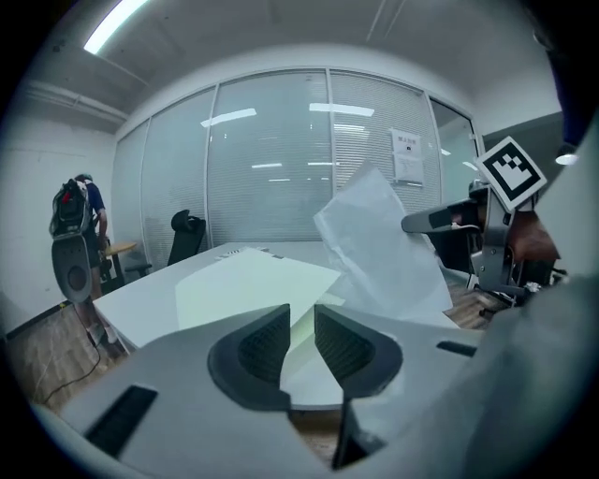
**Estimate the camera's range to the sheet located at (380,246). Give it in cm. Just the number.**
22.4

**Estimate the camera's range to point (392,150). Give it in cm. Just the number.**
96.1

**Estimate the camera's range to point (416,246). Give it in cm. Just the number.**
18.4

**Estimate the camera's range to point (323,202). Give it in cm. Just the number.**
105.8

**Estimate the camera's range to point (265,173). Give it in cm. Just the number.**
103.8

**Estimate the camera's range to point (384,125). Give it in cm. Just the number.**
92.7

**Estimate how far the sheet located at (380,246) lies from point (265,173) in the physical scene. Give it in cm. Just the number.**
105.1

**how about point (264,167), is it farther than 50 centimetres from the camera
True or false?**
True.

